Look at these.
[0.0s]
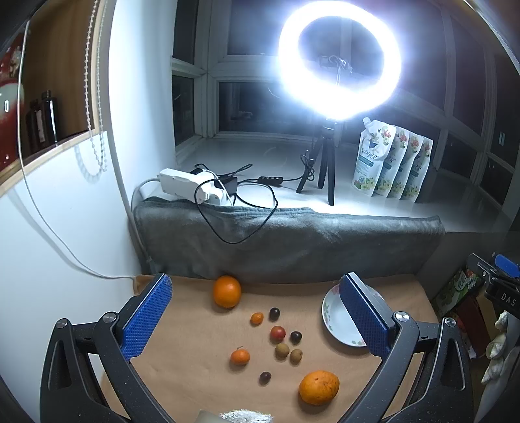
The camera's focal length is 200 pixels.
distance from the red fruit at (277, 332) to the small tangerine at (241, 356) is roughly 0.09 m
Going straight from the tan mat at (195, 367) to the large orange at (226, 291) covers 0.18 m.
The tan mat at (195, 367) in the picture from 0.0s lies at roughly 0.30 m from the camera.
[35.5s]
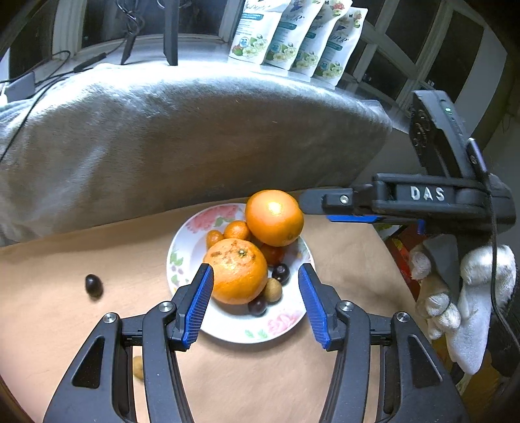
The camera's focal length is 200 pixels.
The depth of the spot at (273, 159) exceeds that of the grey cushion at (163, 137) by 0.10 m.
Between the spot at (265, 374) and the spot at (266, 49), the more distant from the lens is the spot at (266, 49).
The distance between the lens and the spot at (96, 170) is 0.15 m.
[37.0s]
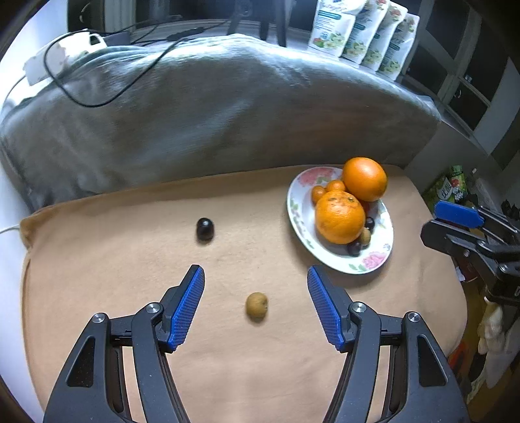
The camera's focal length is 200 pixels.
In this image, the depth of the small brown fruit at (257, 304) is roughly 0.20 m.
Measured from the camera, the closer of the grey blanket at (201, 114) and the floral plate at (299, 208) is the grey blanket.
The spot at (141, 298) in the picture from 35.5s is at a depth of 0.19 m.
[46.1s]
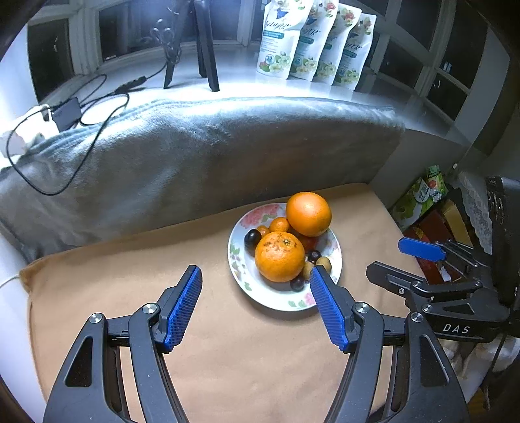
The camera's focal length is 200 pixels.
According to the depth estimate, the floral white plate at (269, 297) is 0.26 m from the camera.
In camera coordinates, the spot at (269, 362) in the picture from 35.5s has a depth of 0.19 m.
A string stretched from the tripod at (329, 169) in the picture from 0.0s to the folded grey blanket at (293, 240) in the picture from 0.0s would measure 0.18 m.
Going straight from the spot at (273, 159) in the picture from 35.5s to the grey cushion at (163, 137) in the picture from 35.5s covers 0.15 m.
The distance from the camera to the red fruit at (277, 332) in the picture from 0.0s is 0.35 m.
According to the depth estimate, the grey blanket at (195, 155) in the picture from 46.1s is 0.22 m from the camera.
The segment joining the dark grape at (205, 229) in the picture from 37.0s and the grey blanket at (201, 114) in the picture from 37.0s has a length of 0.13 m.
